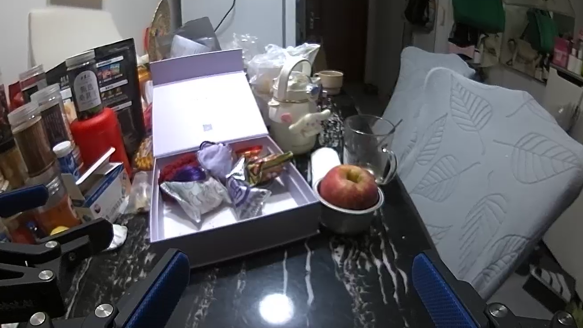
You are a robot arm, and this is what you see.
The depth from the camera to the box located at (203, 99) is 54.9cm.
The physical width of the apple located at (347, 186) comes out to 7.9cm.
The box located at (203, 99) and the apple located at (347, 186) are 37.7cm apart.
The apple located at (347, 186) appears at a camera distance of 34.2cm.
